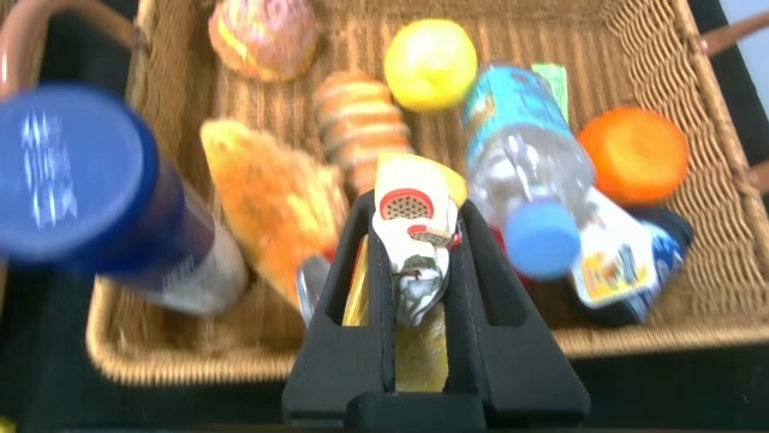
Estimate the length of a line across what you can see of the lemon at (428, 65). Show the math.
True size ≈ 6.3 cm
Endpoints: (385, 65), (476, 65)
Size in pixels = 476 - 385 = 91 px
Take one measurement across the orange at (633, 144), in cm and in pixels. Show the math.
True size ≈ 7.1 cm
Endpoints: (621, 108), (654, 201)
Size in pixels = sqrt((654 - 621)^2 + (201 - 108)^2) = 99 px
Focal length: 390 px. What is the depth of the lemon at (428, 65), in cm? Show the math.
Distance = focal length * true size / size in pixels = 390 * 6.3 / 91 = 27.0 cm
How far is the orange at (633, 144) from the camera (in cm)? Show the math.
Distance = focal length * true size / size in pixels = 390 * 7.1 / 99 = 28.0 cm
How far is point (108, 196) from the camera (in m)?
0.100
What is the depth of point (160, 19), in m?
0.267
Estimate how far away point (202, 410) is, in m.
0.247
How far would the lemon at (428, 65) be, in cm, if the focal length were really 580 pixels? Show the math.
Distance = focal length * true size / size in pixels = 580 * 6.3 / 91 = 40.2 cm
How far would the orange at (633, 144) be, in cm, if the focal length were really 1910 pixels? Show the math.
Distance = focal length * true size / size in pixels = 1910 * 7.1 / 99 = 137.0 cm
